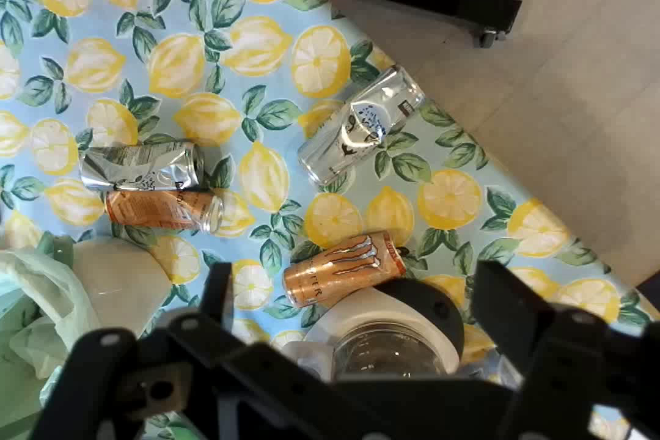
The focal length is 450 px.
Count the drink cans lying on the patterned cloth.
There are four drink cans.
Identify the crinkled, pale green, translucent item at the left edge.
It is a plastic bag.
Can the hand, opened 0.04 m, get around the silver can at (360, 124)?
No
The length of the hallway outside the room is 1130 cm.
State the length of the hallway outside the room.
1130 cm
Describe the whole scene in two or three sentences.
Several drink cans lie on their sides on a table covered with a light blue cloth printed with lemons and leaves. A pale green plastic bag is at the left, and a round white and clear object sits near the bottom centre. Black gripper parts fill the bottom of the view, and a plain floor shows at the upper right.
